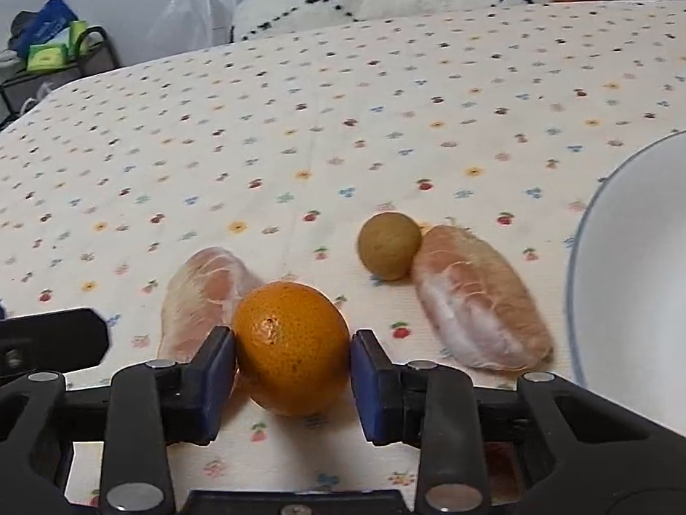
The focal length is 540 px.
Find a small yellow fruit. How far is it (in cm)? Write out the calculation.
Location: (391, 237)
Opposite edges: (374, 274), (401, 213)
Size in pixels = sqrt((401 - 374)^2 + (274 - 213)^2) = 67 px
Physical size: about 2.6 cm
Distance from the camera = focal length * physical size / size in pixels = 540 * 2.6 / 67 = 21.0 cm
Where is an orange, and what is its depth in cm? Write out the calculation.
Location: (289, 333)
Opposite edges: (282, 281), (305, 415)
Size in pixels = sqrt((305 - 282)^2 + (415 - 281)^2) = 136 px
Physical size: about 3.5 cm
Distance from the camera = focal length * physical size / size in pixels = 540 * 3.5 / 136 = 13.9 cm
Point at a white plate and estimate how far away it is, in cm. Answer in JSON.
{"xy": [678, 244], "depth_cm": 16.5}
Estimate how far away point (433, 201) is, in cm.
24.5
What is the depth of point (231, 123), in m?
0.355
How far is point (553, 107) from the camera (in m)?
0.281
